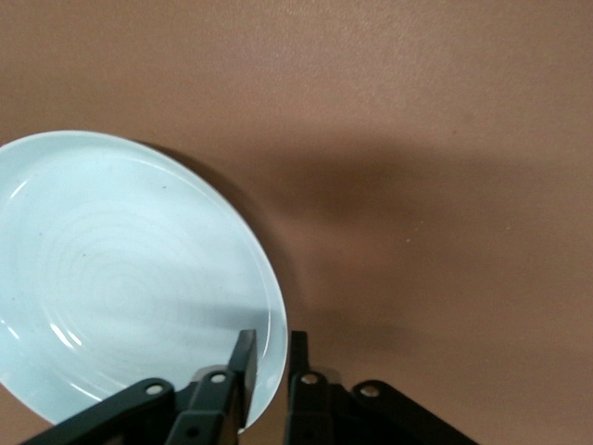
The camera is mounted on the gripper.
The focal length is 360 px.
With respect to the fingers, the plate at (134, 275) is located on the left.
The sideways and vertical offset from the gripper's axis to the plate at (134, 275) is 7.7 cm left and 2.9 cm up.
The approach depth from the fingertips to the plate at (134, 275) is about 3.1 cm.
